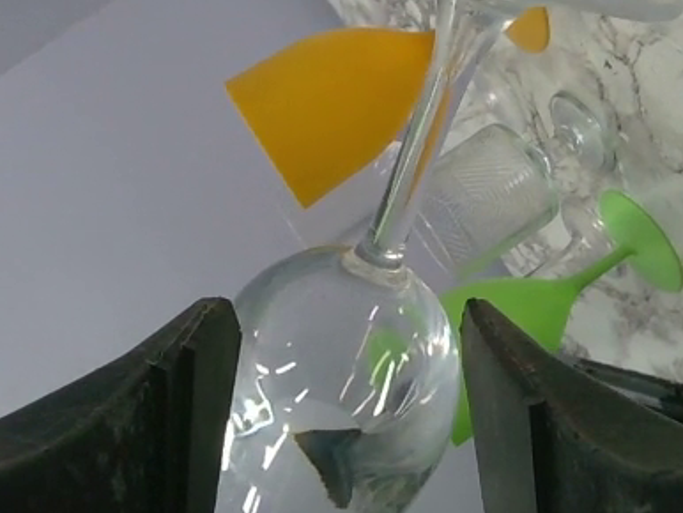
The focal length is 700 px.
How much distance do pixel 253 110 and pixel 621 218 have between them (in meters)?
0.24

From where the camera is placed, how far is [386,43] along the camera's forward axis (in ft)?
1.20

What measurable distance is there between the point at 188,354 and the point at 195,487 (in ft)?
0.07

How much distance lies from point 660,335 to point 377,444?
39.6 centimetres

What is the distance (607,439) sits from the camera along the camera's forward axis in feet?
0.24

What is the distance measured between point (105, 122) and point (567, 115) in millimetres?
700

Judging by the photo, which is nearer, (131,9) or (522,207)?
(522,207)

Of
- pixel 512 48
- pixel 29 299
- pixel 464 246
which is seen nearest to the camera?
pixel 464 246

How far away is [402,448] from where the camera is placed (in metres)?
0.17

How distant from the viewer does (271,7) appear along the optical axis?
93.2 centimetres

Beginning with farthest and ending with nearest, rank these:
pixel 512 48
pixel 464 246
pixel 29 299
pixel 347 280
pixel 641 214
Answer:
pixel 29 299, pixel 512 48, pixel 641 214, pixel 464 246, pixel 347 280

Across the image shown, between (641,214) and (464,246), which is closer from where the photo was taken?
(464,246)

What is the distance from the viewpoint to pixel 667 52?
281 millimetres

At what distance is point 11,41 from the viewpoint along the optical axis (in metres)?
0.91

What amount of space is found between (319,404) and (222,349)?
1.44 inches

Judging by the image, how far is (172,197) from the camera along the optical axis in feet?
3.01

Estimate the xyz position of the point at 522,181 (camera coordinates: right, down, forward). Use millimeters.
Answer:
(100, -42, 378)

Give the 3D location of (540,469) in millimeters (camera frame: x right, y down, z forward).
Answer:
(22, 23, 76)

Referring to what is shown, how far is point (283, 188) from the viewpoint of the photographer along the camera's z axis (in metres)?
0.91

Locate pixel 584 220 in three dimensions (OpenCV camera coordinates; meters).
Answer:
(0.175, -0.026, 0.491)

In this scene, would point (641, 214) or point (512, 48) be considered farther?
point (512, 48)

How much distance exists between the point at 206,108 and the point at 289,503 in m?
0.81

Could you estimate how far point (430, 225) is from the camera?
37.5 centimetres
